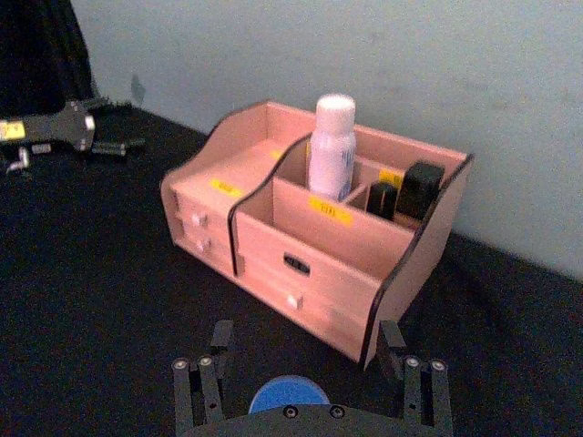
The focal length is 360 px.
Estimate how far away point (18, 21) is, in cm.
82.1
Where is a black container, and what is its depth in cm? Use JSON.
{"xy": [423, 188], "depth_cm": 29.9}
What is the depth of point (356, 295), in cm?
29.3
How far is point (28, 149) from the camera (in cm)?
39.7
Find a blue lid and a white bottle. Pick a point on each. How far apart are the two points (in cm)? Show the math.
Blue lid: at (289, 393), depth ≈ 24.4 cm
White bottle: at (333, 145), depth ≈ 32.8 cm
Gap in the image plane ≈ 19.2 cm
Depth gap = 32.8 - 24.4 = 8.4 cm
Distance = √(gap in the image plane² + depth gap²) = √(19.2² + 8.4²) = 21.0 cm
